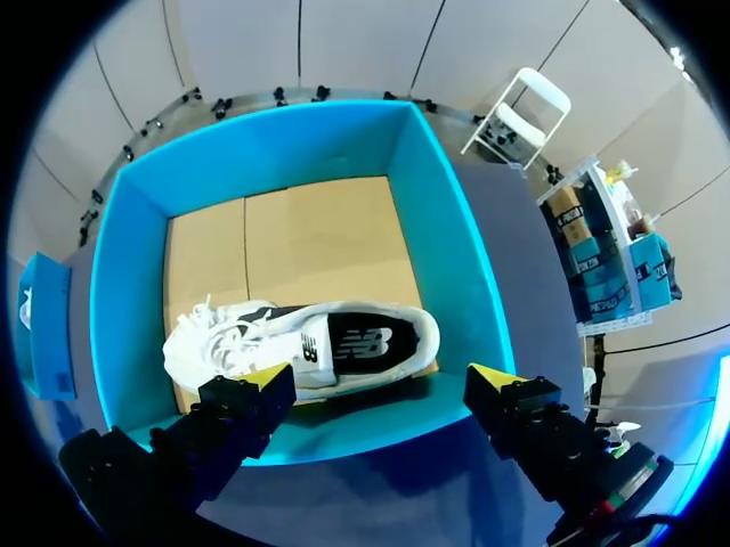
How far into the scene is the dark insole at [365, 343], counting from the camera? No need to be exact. ~23 centimeters
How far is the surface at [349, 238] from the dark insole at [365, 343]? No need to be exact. ~14 centimeters
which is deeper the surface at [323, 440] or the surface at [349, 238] The surface at [349, 238]
